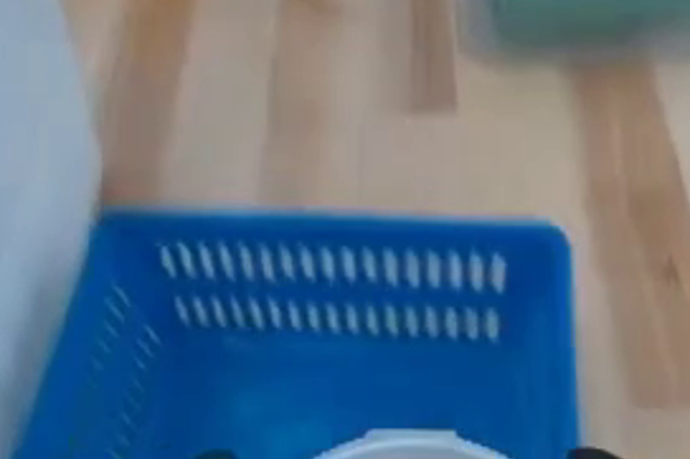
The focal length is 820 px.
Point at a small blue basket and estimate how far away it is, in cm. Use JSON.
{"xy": [277, 333], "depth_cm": 30.1}
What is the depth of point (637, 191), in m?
0.336
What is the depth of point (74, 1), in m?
0.434
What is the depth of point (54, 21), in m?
0.300
